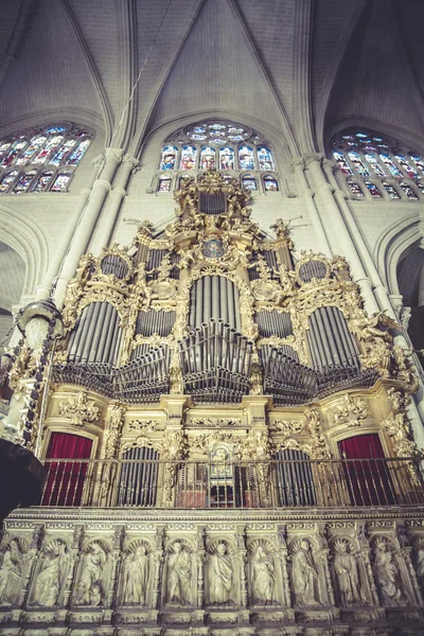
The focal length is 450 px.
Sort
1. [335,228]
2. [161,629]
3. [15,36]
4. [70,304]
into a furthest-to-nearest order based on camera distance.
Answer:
[15,36], [335,228], [70,304], [161,629]

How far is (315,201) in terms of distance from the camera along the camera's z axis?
16172 millimetres

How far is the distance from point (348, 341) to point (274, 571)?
18.5 ft

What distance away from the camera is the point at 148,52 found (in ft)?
68.8

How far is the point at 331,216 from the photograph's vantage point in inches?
594

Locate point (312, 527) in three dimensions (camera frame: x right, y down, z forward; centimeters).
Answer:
(149, 311, 675)

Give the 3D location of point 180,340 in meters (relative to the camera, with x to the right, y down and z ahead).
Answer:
(-0.68, 0.49, 9.86)

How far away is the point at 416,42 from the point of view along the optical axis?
69.8 ft

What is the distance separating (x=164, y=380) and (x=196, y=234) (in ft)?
19.6

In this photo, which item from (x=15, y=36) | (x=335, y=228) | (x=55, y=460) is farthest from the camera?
(x=15, y=36)

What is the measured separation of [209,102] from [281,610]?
22052 millimetres

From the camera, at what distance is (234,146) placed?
2047 centimetres

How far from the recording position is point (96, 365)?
32.0 ft

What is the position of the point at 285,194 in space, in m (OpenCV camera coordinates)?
(2.76, -4.62, 17.00)

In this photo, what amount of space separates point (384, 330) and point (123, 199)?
10045 mm

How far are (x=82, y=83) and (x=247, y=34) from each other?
8.04 m

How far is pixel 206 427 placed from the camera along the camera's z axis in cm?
935

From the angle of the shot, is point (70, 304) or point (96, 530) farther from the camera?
point (70, 304)

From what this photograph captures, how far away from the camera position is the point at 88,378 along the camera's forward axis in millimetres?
9211

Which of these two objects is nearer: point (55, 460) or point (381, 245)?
point (55, 460)

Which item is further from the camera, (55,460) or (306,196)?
(306,196)

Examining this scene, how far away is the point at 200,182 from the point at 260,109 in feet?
26.5

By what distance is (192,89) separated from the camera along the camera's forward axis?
22094mm
